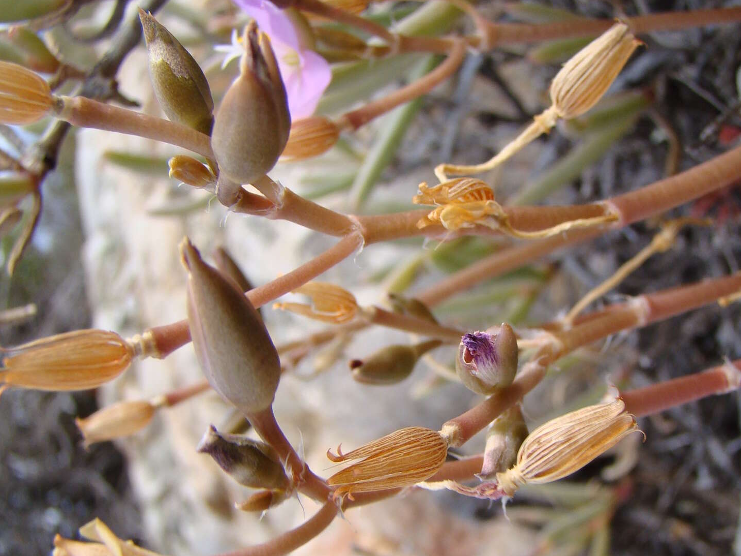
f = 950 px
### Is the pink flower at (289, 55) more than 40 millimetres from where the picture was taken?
Yes.

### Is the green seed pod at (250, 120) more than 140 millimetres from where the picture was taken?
No.

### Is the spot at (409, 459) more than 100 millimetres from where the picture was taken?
No.

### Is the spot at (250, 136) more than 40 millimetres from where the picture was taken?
Yes.

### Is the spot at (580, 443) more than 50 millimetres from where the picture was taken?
Yes.

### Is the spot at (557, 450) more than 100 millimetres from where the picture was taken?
No.

